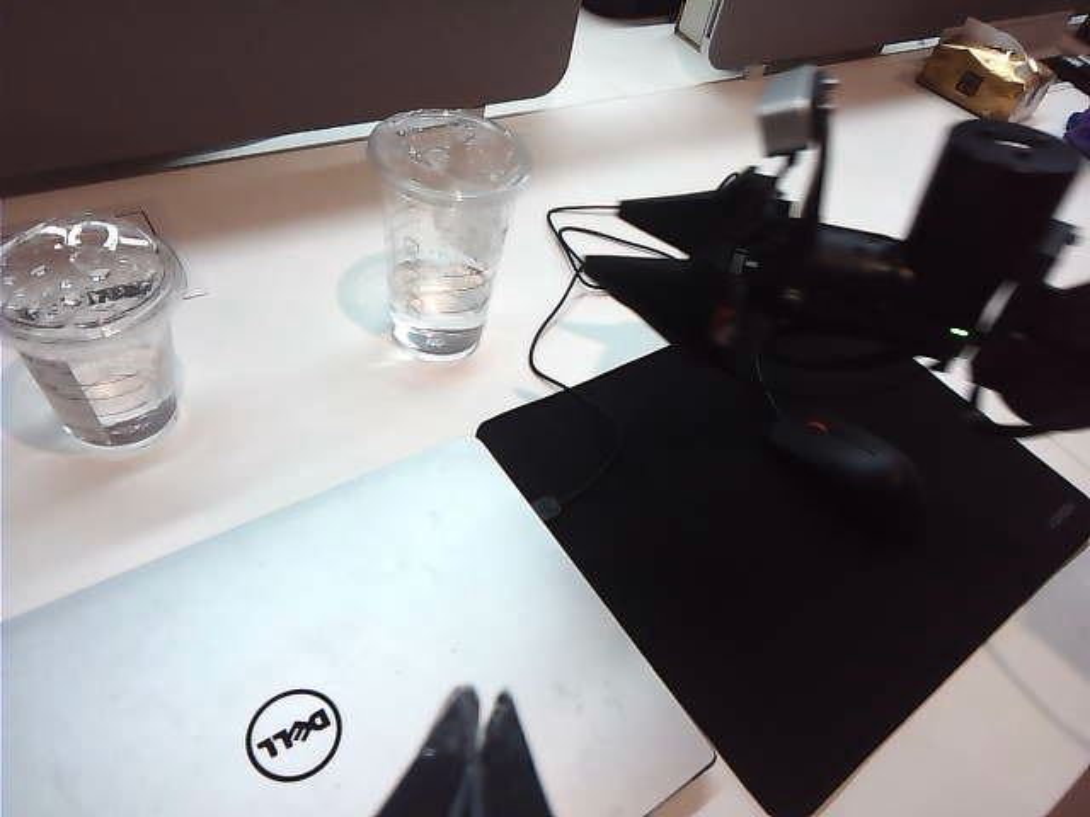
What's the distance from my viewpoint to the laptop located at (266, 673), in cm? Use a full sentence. The depth of the laptop located at (266, 673) is 36.2 cm.
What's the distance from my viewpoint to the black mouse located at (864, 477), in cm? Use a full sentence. The depth of the black mouse located at (864, 477) is 49.7 cm.
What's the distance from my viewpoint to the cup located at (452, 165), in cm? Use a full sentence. The depth of the cup located at (452, 165) is 45.3 cm.
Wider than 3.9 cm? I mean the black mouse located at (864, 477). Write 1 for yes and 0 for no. 1
